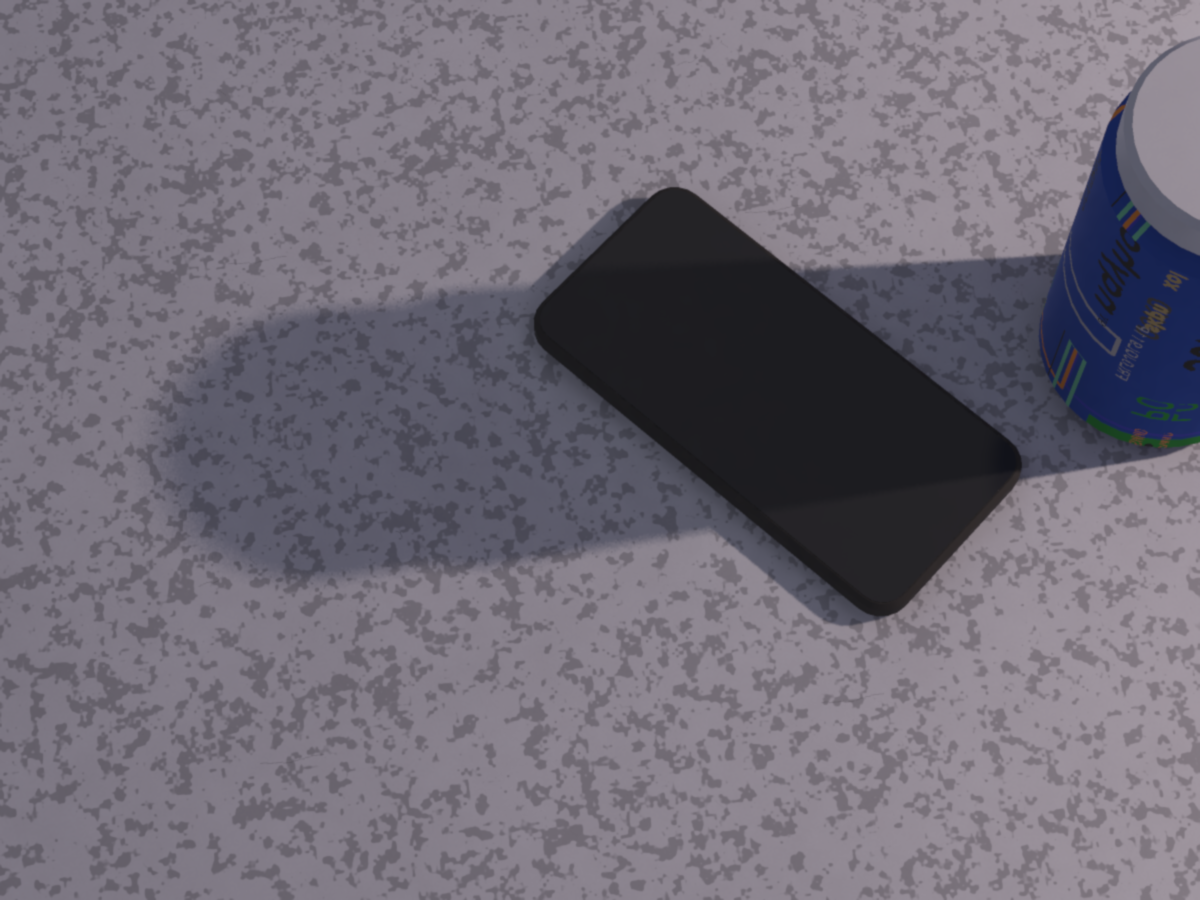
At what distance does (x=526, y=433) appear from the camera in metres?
0.794

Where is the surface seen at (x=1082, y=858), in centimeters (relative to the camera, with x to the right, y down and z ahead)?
(13.8, 11.7, 74.1)

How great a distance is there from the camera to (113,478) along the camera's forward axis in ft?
2.583

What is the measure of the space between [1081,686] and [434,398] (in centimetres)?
21.4

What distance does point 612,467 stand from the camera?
78.9 cm

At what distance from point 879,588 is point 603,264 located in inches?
5.33

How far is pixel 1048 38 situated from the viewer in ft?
2.795

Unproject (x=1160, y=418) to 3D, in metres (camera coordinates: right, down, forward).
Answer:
(0.166, -0.009, 0.768)

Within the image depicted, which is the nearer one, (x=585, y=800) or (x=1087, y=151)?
(x=585, y=800)

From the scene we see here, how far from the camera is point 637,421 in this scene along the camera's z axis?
79.0cm

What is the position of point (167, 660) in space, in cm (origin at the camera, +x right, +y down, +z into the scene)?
(-12.8, 6.2, 76.4)

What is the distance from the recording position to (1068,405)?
79.1cm

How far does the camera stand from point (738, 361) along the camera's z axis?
0.795 m

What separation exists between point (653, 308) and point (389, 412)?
8.8cm

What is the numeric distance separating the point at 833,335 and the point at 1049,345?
66 millimetres

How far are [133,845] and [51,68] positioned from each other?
26.4cm

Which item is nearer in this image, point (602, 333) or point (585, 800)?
point (585, 800)

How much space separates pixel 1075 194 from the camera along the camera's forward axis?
32.61 inches

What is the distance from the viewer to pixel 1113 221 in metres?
0.701

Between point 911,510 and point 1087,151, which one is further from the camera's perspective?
point 1087,151

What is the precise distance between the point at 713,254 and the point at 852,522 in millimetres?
99
